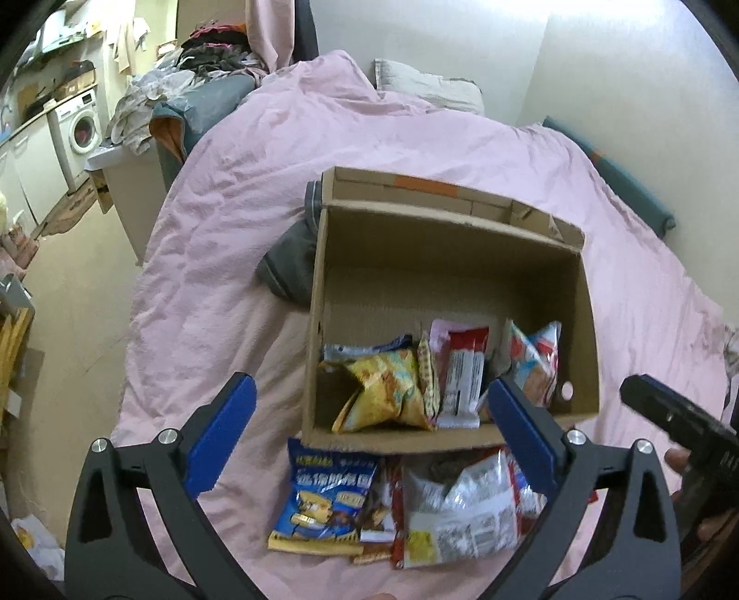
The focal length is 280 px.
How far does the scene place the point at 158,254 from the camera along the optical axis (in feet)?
0.910

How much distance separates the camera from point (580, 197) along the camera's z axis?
0.698 m

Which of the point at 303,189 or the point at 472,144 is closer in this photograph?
the point at 303,189

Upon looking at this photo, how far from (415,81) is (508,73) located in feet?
2.148

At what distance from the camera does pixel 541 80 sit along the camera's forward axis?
1099 mm

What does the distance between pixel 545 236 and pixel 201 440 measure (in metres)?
0.391

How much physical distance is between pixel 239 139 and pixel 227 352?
351mm

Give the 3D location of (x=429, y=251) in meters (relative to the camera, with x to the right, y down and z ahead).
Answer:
(0.058, -0.045, 0.275)

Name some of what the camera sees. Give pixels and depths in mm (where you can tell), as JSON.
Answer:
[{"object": "dark grey garment", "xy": [289, 263], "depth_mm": 320}, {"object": "open cardboard box", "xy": [589, 323], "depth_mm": 232}, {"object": "washing machine", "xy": [81, 123]}, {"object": "silver bag", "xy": [467, 513], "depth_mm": 156}, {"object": "blue bag", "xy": [324, 499], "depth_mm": 172}, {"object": "laundry-piled bin", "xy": [139, 153]}]

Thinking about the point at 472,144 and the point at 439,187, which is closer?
the point at 439,187

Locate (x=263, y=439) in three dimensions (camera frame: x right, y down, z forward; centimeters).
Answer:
(-9.7, 12.8, 22.1)

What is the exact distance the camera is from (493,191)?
57.5cm

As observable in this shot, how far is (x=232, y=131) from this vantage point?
0.377m

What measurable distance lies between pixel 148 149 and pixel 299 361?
0.622m

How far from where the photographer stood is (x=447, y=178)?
1.820ft

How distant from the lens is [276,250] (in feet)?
1.084

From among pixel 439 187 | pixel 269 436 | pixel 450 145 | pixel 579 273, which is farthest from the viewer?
pixel 450 145

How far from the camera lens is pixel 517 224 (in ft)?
1.267
